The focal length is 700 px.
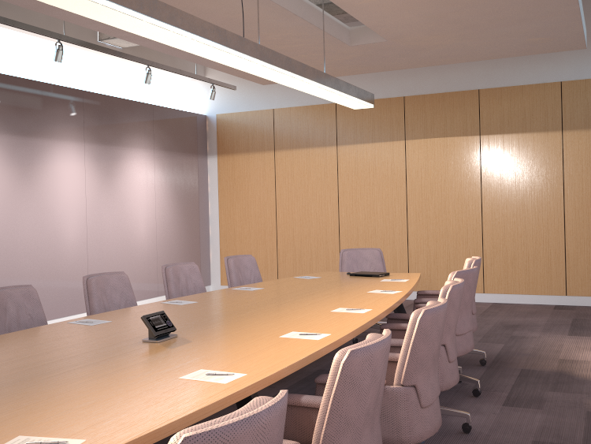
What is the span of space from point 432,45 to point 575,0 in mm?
1739

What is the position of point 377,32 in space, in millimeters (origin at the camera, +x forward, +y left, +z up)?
(6752, -786, 1827)

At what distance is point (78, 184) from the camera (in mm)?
8954

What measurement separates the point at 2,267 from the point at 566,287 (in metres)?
7.25

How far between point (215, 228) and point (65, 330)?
25.7ft

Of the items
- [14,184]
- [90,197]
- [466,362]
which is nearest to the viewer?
[466,362]

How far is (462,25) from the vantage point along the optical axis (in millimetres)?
6594

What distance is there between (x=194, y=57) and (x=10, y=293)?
12.5 feet

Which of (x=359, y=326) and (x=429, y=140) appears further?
(x=429, y=140)

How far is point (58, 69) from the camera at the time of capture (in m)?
9.11

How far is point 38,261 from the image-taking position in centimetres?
830

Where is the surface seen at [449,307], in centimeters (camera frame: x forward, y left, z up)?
(420, -91, -51)

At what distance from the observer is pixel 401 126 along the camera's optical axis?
10513 mm

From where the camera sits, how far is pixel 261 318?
4.36 m

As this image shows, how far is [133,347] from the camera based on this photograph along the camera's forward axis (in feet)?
11.5

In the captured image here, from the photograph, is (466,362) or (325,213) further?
(325,213)

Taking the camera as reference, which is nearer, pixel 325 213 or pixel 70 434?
pixel 70 434

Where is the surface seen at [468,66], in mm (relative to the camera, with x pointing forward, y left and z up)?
(10096, -2480, 2230)

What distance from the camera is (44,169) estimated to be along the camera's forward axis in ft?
27.6

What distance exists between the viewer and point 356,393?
8.00ft

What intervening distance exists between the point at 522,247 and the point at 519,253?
0.31 feet

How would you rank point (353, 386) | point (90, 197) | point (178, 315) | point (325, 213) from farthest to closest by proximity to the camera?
point (325, 213)
point (90, 197)
point (178, 315)
point (353, 386)

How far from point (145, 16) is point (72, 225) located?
19.2 ft
